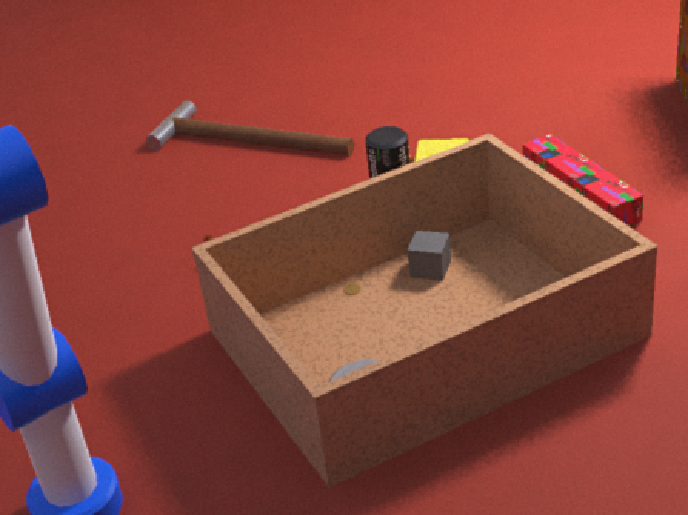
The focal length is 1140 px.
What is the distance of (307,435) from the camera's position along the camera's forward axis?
1.125m

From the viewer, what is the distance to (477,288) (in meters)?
1.352

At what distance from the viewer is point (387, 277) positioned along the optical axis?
54.63 inches

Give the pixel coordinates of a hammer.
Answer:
(242, 134)

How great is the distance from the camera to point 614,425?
1153mm

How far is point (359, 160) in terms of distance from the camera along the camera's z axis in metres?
1.625

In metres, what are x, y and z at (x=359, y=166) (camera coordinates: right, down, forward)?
(0.022, -0.128, 1.612)

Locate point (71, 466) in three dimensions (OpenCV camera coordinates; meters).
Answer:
(-0.257, 0.197, 1.065)

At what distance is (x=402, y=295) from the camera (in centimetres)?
135.5

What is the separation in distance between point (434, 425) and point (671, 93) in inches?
30.51

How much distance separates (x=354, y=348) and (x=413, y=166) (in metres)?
0.236

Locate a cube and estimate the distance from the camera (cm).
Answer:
[430,255], 135.4 cm

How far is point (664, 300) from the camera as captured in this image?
1.303m

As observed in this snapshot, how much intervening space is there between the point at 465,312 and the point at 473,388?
0.578 feet

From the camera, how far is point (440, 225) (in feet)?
4.689

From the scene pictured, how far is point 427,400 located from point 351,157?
584mm
